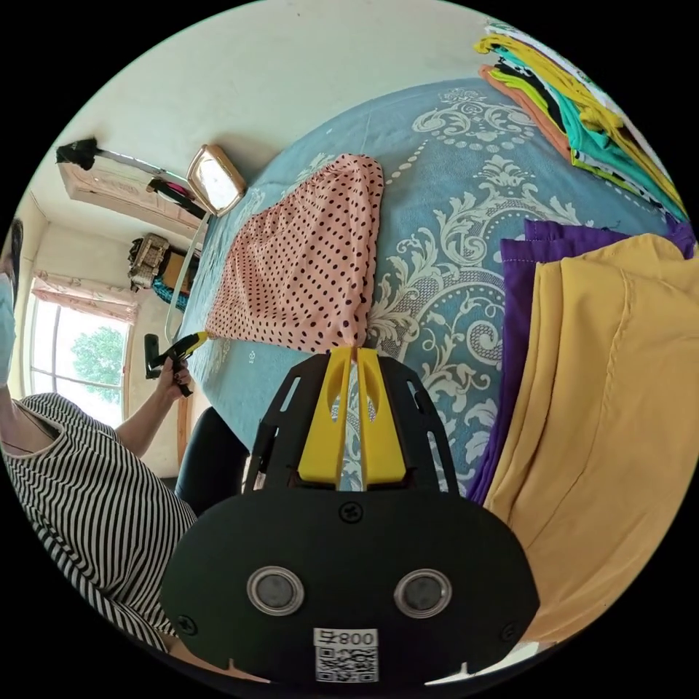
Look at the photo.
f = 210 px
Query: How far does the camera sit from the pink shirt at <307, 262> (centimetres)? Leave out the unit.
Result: 27.6
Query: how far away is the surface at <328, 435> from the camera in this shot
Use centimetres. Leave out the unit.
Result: 7.2
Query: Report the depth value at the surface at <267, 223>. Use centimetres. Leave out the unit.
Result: 40.9
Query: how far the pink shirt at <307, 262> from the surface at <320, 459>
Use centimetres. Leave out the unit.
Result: 27.8
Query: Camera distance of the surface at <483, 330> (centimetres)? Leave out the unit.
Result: 14.5
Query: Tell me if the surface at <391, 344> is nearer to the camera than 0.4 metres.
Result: Yes.
